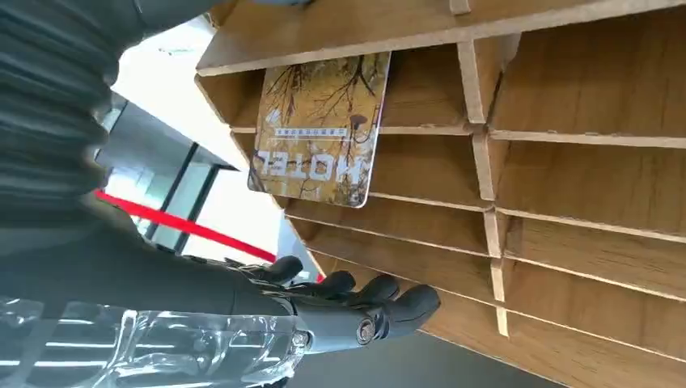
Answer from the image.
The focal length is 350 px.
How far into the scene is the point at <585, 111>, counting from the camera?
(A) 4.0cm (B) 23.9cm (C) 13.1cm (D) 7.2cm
D
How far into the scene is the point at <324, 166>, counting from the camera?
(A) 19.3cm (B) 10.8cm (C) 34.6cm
B
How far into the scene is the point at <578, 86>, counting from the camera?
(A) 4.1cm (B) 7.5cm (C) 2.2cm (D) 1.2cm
B
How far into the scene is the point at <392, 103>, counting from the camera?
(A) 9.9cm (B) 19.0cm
A
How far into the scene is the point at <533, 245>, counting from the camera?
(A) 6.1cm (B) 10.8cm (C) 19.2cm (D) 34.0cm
B
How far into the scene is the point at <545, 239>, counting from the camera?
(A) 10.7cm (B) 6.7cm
A
